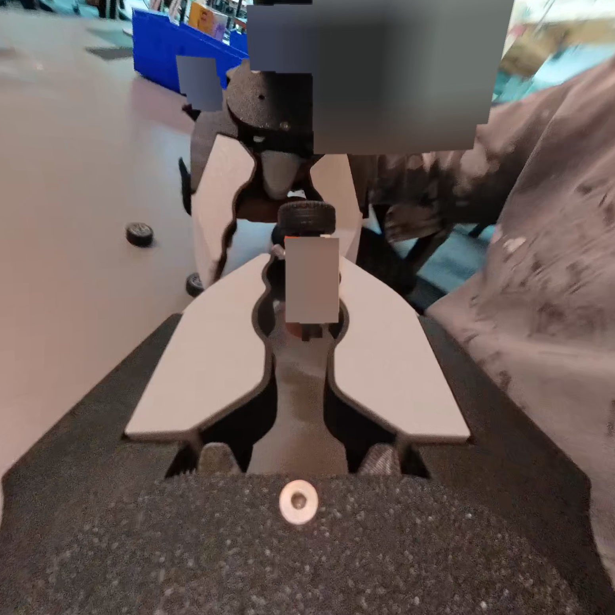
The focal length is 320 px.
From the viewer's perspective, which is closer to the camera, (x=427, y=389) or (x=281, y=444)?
(x=427, y=389)

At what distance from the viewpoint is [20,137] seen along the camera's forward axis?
30.1cm

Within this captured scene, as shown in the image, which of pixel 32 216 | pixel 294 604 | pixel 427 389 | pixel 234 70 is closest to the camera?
pixel 294 604

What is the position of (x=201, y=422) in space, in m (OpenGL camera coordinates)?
(-0.021, -0.023, -0.066)

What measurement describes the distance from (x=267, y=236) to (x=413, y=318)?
29.0cm

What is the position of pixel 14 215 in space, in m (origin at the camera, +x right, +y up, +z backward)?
(-0.224, 0.071, -0.236)

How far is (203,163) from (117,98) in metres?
0.445

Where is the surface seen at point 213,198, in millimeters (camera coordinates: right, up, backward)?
(-53, 63, -176)

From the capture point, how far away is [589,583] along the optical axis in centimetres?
4.9

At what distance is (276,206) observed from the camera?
0.734 feet

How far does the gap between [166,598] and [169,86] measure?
0.797 meters

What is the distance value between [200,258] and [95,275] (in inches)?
4.27

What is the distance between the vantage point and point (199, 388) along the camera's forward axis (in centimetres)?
7.2

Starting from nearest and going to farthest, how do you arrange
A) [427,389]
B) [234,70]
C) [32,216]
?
[427,389] → [234,70] → [32,216]

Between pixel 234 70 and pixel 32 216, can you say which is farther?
pixel 32 216

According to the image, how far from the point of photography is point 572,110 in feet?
0.817

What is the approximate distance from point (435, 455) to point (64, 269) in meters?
0.259

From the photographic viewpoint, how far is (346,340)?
8.6 centimetres

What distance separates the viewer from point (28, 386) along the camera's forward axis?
16.7 cm

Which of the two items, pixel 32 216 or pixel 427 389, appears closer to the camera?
pixel 427 389

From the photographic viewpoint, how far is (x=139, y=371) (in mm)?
76

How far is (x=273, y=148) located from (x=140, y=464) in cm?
18.9

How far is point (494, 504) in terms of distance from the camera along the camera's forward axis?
5.6cm
